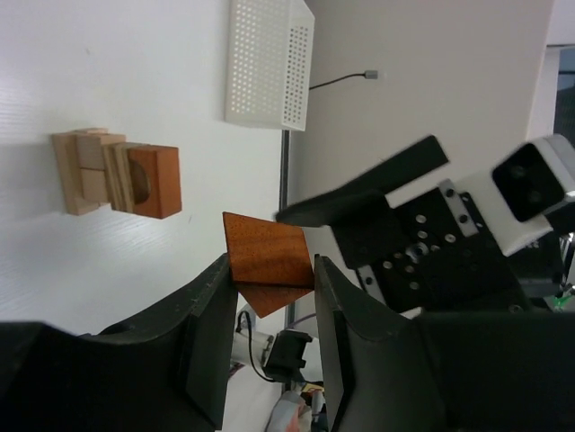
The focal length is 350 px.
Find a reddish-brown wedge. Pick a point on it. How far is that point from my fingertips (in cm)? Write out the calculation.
Where the fingertips would meet: pixel (274, 260), depth ≈ 14.9 cm
Reddish-brown wedge: pixel (268, 254), depth ≈ 14.2 cm
Forward = object depth - fingertip depth = 14.2 - 14.9 = -0.7 cm
Right of the fingertips ≈ -0.2 cm
Down from the fingertips ≈ -0.3 cm
Distance = √(forward² + right² + down²) = √((-0.7)² + (-0.2)² + (-0.3)²) = 0.8 cm
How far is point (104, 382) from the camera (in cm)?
4.7
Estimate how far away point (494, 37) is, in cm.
79.8
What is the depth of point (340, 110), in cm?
96.8
